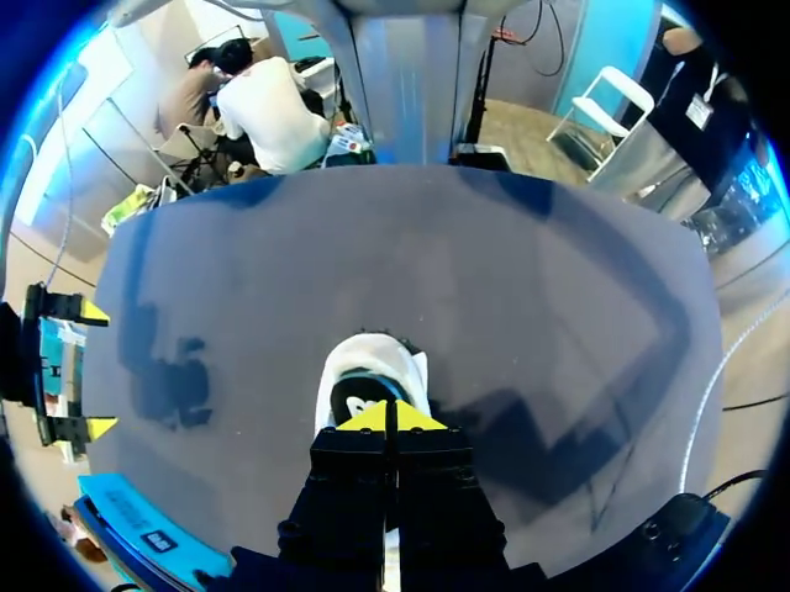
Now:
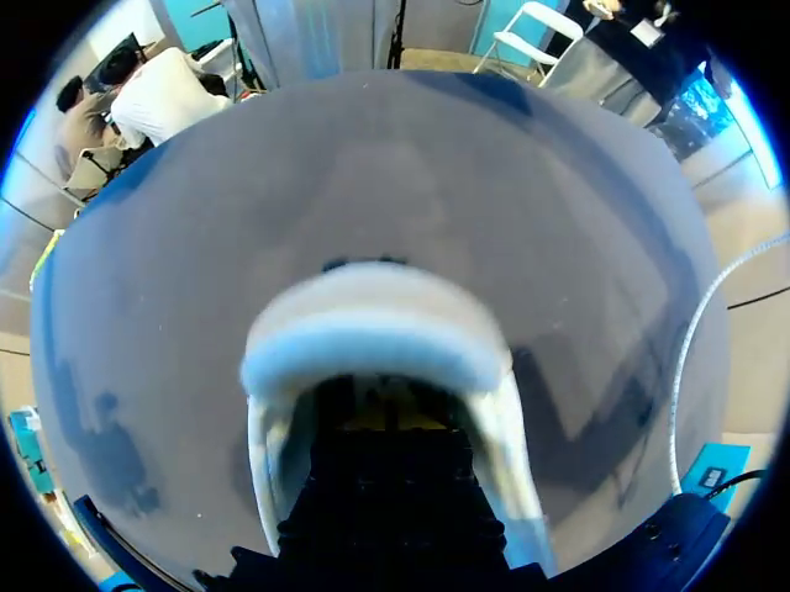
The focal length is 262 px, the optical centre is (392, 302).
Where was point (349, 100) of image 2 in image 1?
[415, 194]
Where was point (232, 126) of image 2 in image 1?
[333, 189]
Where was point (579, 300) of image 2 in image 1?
[528, 365]
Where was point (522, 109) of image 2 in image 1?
[541, 214]
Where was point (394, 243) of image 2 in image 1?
[417, 304]
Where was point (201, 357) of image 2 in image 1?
[289, 336]
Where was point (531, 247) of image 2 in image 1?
[502, 323]
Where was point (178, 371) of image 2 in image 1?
[269, 340]
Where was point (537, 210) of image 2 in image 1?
[517, 299]
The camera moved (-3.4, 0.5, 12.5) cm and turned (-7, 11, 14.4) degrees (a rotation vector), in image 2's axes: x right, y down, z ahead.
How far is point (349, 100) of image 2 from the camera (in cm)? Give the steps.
Match in image 1: (415, 194)
Lens distortion: too large to triangulate
Depth by eye ~ 18.7 cm
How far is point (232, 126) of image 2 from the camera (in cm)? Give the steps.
Match in image 1: (333, 189)
Lens distortion: too large to triangulate
Depth by eye ~ 17.9 cm
